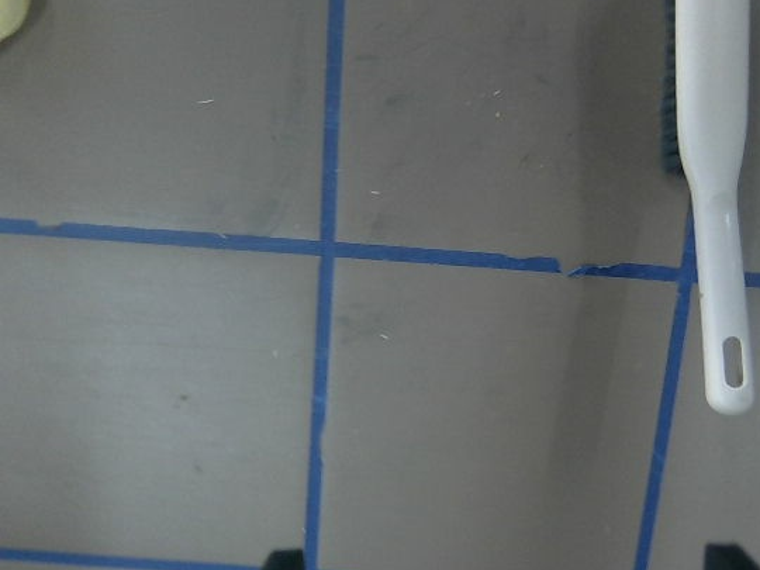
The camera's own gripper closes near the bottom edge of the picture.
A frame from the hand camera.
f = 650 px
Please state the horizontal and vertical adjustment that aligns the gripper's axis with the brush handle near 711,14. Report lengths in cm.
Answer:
Right: 12.5 centimetres, then up: 20.5 centimetres.
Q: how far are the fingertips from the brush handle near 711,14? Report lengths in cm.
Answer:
32.3 centimetres.
